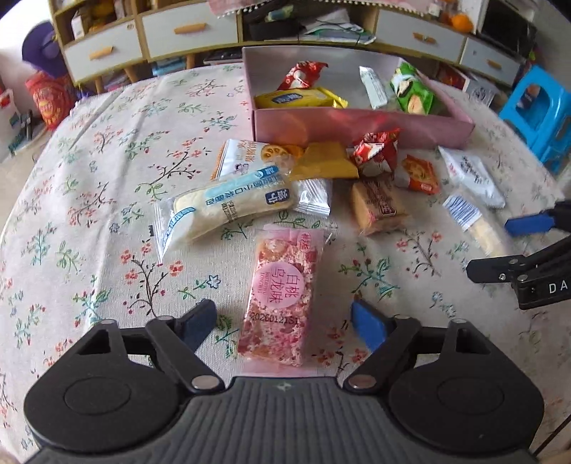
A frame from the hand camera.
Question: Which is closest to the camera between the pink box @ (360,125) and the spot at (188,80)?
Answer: The pink box @ (360,125).

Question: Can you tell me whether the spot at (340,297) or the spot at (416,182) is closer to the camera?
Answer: The spot at (340,297).

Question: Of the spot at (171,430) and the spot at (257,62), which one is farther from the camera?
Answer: The spot at (257,62).

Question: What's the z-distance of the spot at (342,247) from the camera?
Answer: Approximately 18.2 centimetres.

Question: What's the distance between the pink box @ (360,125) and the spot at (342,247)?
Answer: Approximately 12.1 centimetres.

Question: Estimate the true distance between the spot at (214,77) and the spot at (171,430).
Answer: Approximately 41.0 centimetres.

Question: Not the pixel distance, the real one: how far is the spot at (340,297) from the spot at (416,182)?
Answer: Approximately 12.7 centimetres.

